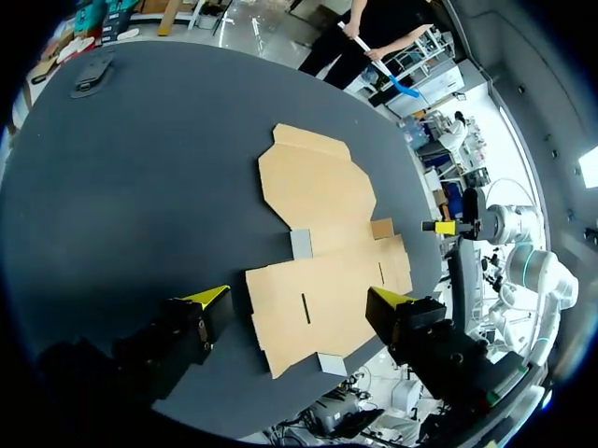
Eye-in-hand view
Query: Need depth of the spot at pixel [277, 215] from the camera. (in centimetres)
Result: 25.9
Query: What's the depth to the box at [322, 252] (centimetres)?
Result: 28.6
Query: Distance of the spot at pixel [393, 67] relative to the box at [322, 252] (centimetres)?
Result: 375.2
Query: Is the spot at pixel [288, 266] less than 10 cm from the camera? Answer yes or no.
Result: no
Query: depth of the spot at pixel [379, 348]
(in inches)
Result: 12.2
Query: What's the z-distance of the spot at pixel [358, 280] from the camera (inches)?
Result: 12.4
